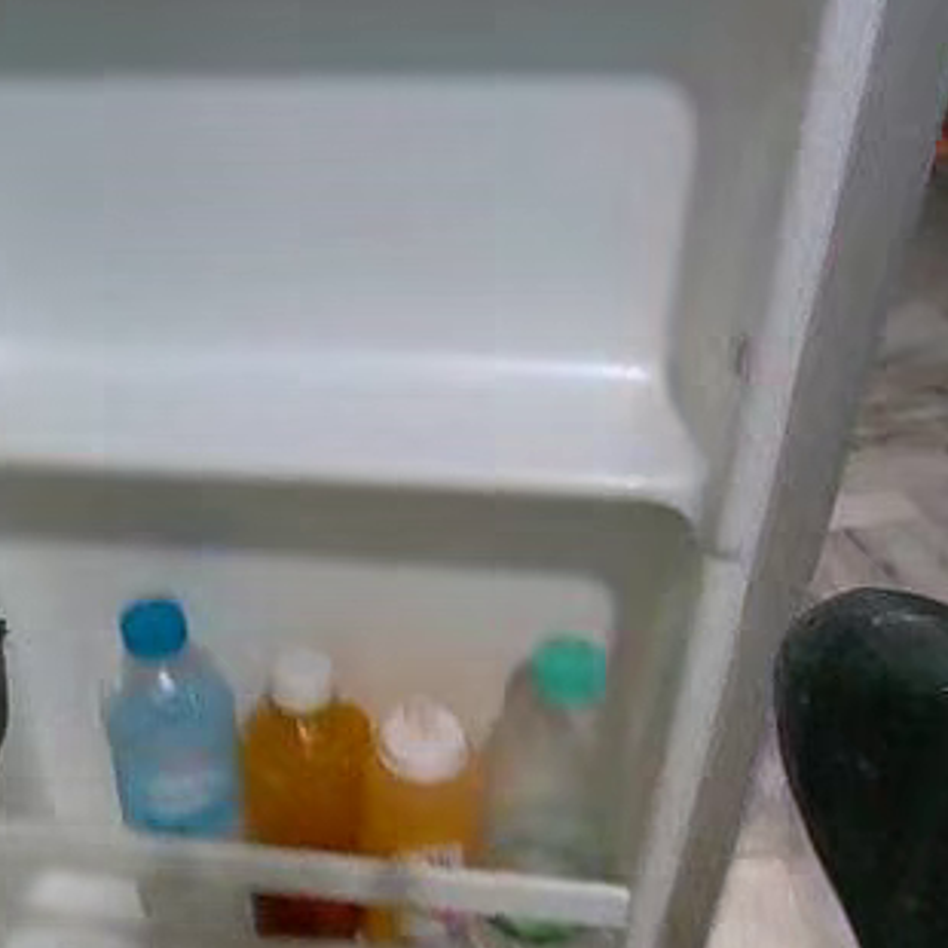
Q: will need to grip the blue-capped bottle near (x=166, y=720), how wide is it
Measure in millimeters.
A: The blue-capped bottle near (x=166, y=720): about 58 millimeters.
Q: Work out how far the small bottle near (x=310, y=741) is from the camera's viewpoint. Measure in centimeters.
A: Its depth is about 55.4 centimeters.
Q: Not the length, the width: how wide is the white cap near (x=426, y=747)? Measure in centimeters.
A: I'd say 3.8 centimeters.
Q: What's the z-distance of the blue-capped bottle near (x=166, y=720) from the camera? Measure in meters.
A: Around 0.554 meters.
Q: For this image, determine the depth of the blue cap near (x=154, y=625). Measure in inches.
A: The blue cap near (x=154, y=625) sits about 21.3 inches away.
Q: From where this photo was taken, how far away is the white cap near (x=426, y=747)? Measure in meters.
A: Maybe 0.552 meters.
